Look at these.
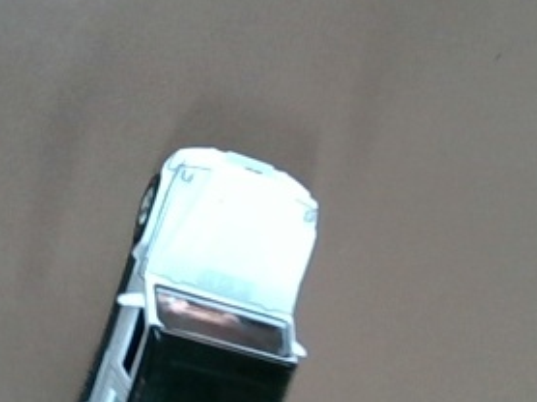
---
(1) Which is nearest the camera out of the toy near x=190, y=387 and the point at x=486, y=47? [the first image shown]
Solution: toy near x=190, y=387
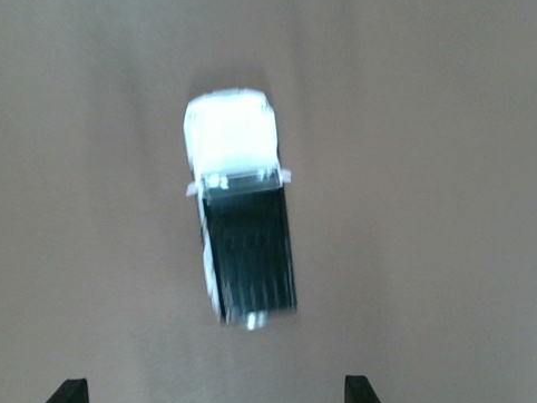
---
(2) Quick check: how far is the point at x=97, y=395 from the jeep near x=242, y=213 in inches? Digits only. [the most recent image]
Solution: 6.4
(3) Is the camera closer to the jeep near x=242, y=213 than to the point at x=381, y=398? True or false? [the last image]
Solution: True
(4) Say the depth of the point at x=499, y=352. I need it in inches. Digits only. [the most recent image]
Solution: 12.7
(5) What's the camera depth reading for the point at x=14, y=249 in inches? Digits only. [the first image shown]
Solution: 8.9
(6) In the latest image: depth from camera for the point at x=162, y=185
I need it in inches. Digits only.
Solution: 10.4
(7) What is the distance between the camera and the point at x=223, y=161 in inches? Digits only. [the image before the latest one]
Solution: 8.9
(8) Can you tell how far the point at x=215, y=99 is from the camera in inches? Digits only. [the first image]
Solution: 9.6
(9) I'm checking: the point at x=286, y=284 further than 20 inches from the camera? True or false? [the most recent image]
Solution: False
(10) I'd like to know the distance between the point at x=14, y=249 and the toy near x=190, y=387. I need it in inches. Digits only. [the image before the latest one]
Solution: 2.9
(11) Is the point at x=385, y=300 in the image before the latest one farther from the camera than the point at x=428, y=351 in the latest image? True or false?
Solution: False
